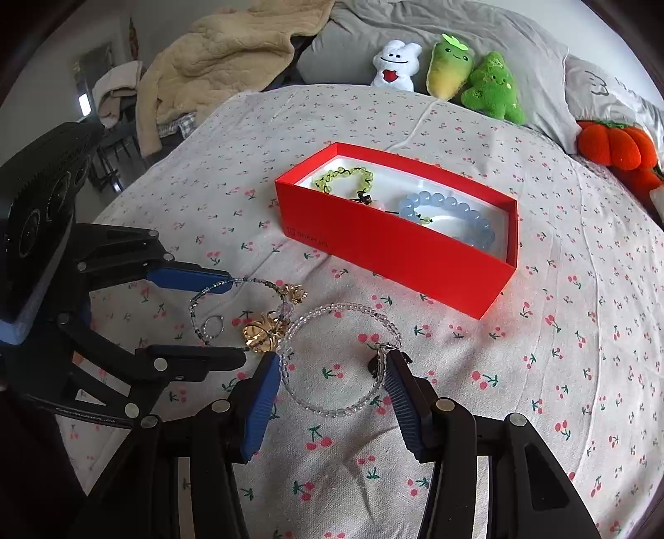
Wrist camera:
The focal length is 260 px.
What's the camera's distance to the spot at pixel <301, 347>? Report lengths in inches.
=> 6
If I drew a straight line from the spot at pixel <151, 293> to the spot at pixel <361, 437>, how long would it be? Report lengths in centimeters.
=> 21
